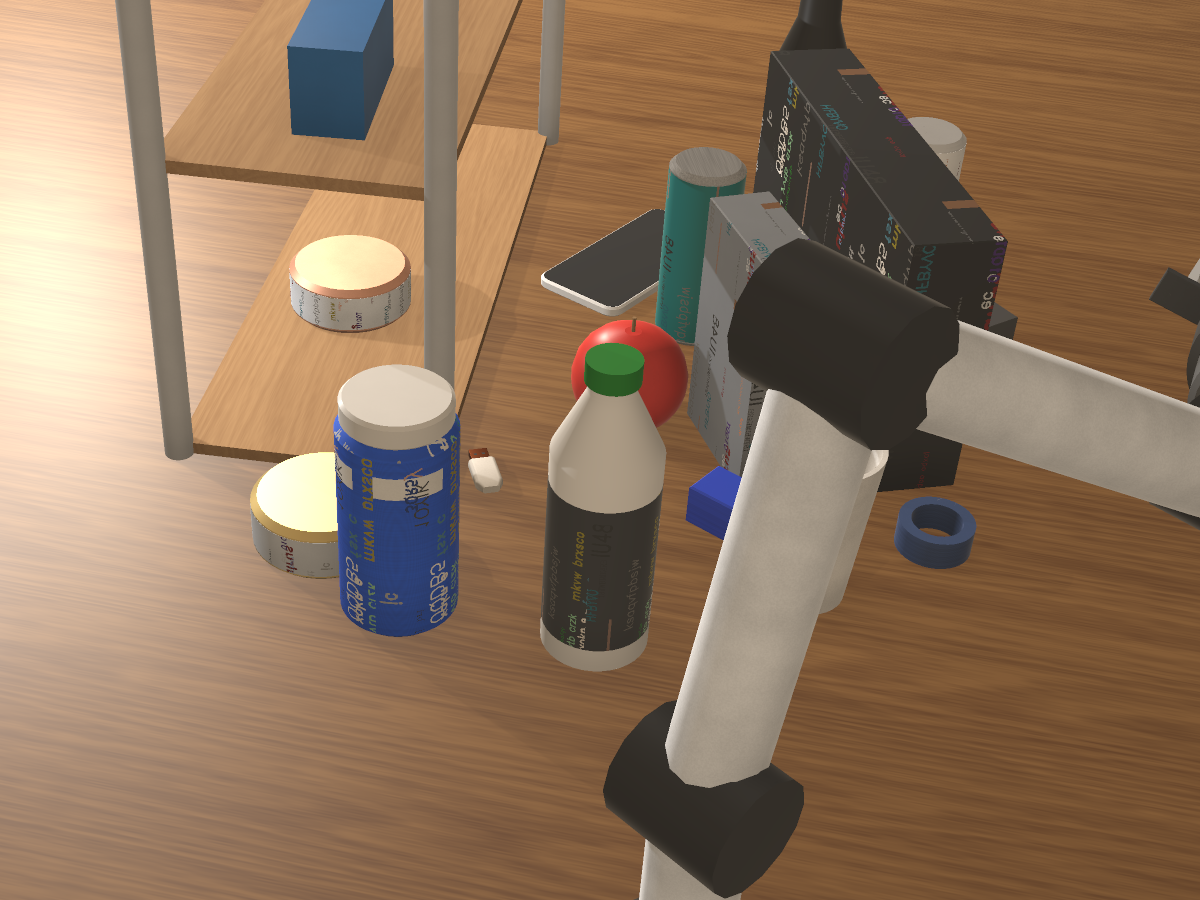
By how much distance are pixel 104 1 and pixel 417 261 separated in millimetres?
593

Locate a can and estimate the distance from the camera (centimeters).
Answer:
(350,283), 119.4 centimeters

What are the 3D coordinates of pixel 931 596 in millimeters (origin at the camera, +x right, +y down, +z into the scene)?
(197, 87, 1027)

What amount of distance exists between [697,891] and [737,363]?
0.23 meters

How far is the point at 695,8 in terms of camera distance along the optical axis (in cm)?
175.1

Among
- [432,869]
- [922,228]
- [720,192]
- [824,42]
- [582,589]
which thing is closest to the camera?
[432,869]

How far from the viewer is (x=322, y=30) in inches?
39.42

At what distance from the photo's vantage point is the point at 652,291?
1286 millimetres

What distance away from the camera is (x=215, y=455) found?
1.10 metres

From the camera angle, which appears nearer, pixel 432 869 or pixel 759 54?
pixel 432 869

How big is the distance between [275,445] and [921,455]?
409mm

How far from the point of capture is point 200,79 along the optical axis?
1547 mm

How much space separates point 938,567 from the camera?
104.8 centimetres

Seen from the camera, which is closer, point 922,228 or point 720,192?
point 922,228

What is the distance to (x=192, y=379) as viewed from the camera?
3.822ft

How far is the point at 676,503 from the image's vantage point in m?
1.09

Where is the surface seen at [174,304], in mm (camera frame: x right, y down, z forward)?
(-253, -86, 1028)

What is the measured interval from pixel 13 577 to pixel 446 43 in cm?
39.3
